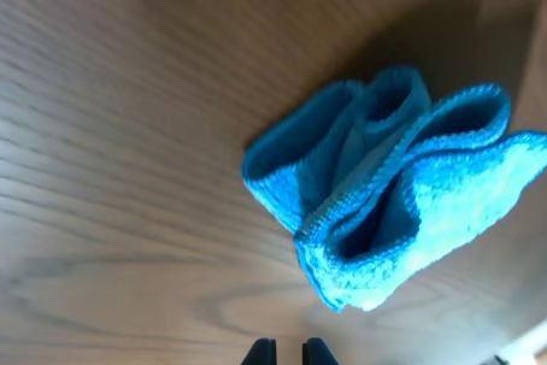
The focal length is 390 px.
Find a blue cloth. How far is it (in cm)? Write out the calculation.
Location: (388, 174)
Edge pixels: (293, 237), (503, 91)
Span in pixels = sqrt((503 - 293)^2 + (237 - 91)^2) = 256 px
Real span: about 8.6 cm
Depth = focal length * real span / span in pixels = 390 * 8.6 / 256 = 13.1 cm
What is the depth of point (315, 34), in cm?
14.1
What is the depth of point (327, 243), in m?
0.14
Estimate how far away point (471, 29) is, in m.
0.17
